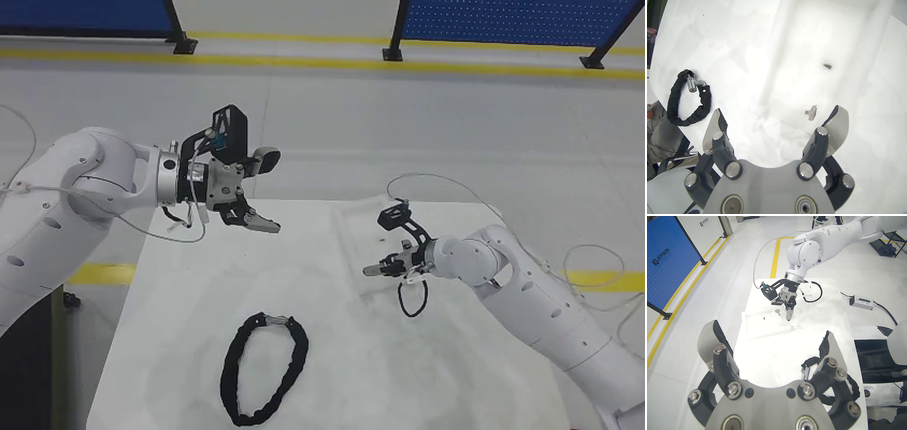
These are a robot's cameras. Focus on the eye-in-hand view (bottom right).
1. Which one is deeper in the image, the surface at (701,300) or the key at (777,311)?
The surface at (701,300).
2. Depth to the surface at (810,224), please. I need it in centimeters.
265.1 centimeters.
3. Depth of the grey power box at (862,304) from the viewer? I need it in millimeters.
1187 millimeters.
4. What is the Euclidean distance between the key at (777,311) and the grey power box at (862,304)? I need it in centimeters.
130.4 centimeters.
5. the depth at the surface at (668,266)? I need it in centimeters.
151.4 centimeters.
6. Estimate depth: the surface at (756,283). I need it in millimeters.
730 millimeters.
